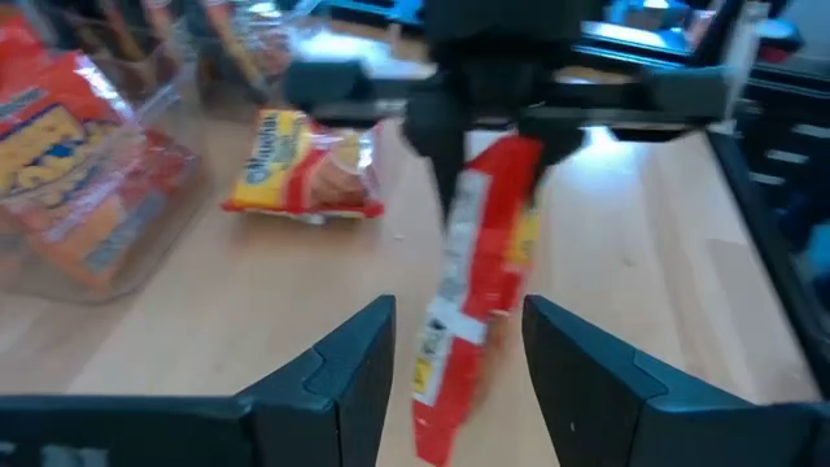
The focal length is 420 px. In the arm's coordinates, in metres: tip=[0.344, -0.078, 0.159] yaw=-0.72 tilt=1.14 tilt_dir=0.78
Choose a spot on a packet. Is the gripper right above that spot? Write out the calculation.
Packet: pixel (309, 175)
Spot straight below the gripper: (422, 407)
Error right in the image ≈ -0.080 m
Error up in the image ≈ 0.202 m
Image right, in the arm's axes = (cos(yaw), sin(yaw)) = (cos(-0.72), sin(-0.72)) = (0.752, -0.659)
Image up, in the arm's axes = (-sin(yaw), cos(yaw)) = (0.659, 0.752)
Move = error right · image right + error up · image up = -0.080 · (0.752, -0.659) + 0.202 · (0.659, 0.752) = (0.073, 0.205) m
Target = tip + move = (0.344, -0.078) + (0.073, 0.205) = (0.417, 0.127) m
Length of the move = √(0.073² + 0.205²) = 0.218 m
Lined up (within 0.02 m)? 0.218 ≥ 0.02, so no
